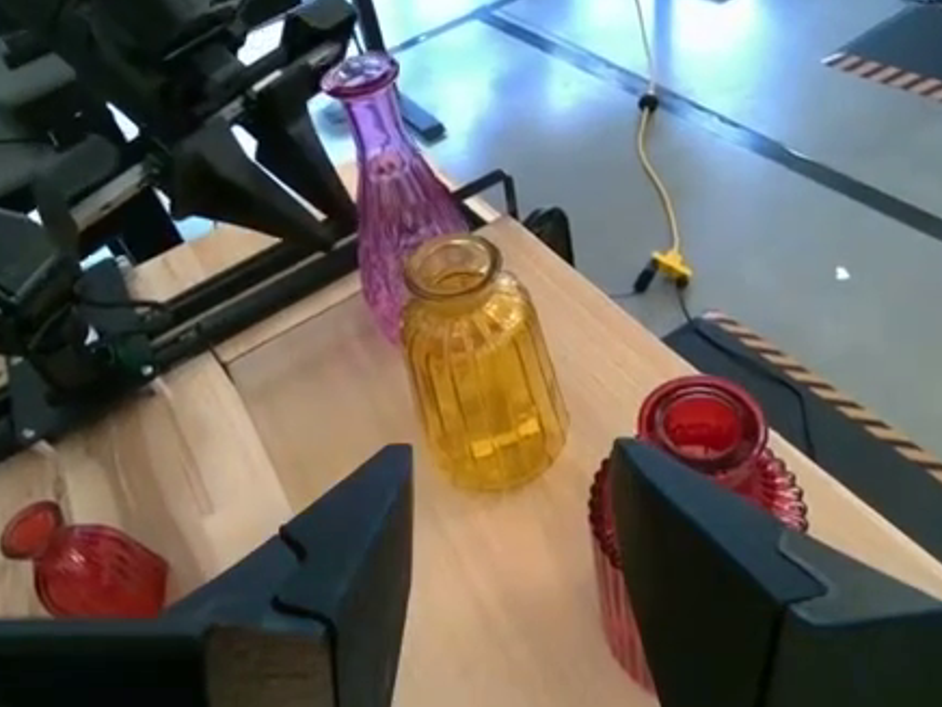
If the image is revealed gradually from the bottom up, which of the yellow vase at (485, 383) or the red vase at (100, 574) appears last?
the yellow vase
Compared with the yellow vase at (485, 383), does the red vase at (100, 574) need the focus ring turned more toward minimum focus?
no
Which way, right or left in the camera's view, would the red vase at (100, 574) move if kicked on the side turned away from the pink vase at (407, 208)?
right
If someone named the wrong side of the red vase at (100, 574) for the pink vase at (407, 208) from the camera's view, which side would a correction say: left or right?
right
